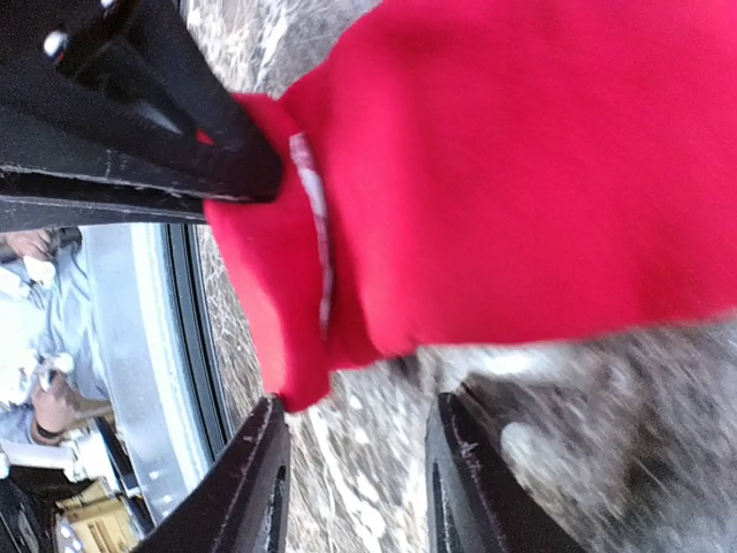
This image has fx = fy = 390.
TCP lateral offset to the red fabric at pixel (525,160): right: 2.8cm
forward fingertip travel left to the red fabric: 1.4cm
